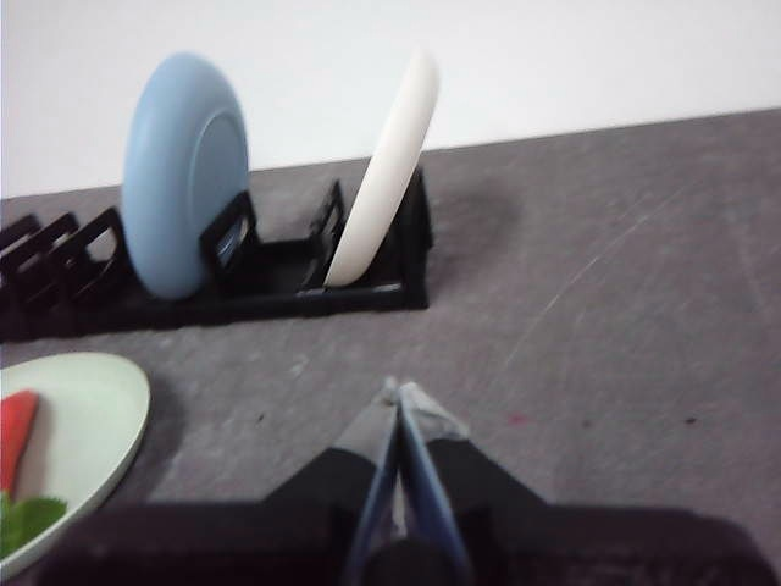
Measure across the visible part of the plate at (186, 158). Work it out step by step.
True size ≈ 18.0 cm
Edges: (174, 298), (196, 56)
Apparent size = √((196 − 174)² + (298 − 56)²) = 243 px
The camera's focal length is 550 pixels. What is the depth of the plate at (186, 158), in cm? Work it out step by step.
Distance from the camera = focal length × true size ÷ apparent size = 550 × 18.0 ÷ 243 = 40.7 cm
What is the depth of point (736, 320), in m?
0.35
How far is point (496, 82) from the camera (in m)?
0.69
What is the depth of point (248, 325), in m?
0.45
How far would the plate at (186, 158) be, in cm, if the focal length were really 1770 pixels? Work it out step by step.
Distance from the camera = focal length × true size ÷ apparent size = 1770 × 18.0 ÷ 243 = 131.1 cm
